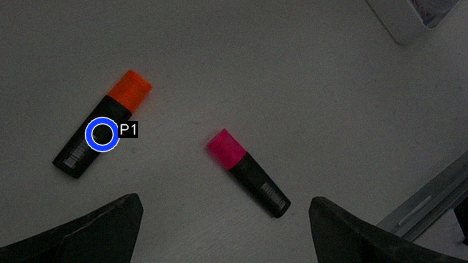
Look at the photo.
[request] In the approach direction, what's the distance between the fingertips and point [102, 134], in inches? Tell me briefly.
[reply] Point [102, 134] is 4.1 inches ahead.
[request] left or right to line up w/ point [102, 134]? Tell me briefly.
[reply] Pretty sure it's left.
